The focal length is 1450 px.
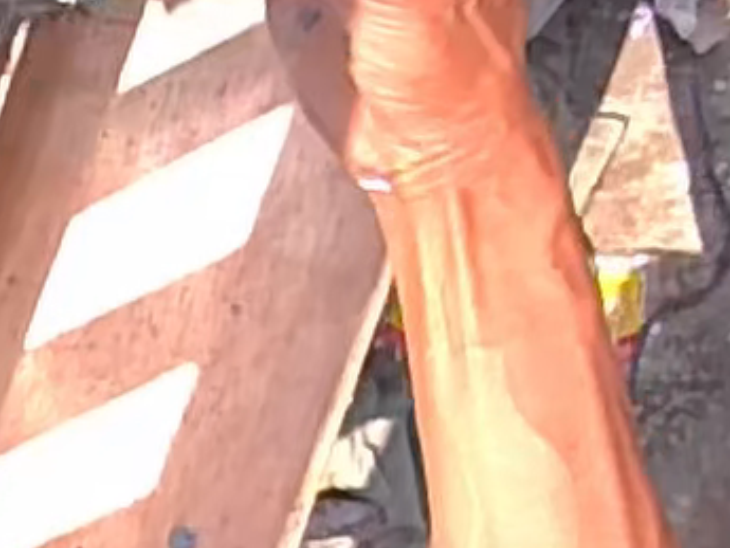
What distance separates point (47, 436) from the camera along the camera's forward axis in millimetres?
532

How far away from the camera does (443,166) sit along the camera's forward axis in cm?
37.9

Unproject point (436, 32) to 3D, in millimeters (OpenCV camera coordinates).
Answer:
(18, -60, 356)

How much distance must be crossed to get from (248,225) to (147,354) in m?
0.060

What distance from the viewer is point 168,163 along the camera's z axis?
0.513 metres

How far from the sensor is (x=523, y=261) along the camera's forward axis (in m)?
0.379

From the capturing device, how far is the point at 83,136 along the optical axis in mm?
516

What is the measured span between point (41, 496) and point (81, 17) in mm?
171

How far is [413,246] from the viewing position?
1.283 feet

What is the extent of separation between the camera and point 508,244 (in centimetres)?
38.0

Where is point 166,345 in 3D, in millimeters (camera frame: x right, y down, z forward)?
(-70, 25, 521)

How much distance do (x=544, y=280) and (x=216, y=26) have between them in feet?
0.597

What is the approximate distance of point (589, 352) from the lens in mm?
374

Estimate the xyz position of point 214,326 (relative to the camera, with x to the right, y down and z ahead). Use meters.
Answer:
(-0.053, 0.018, 0.518)

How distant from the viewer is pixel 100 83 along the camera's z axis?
0.512 m

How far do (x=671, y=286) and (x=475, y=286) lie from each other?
2.009 feet

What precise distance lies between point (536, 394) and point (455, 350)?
24 millimetres
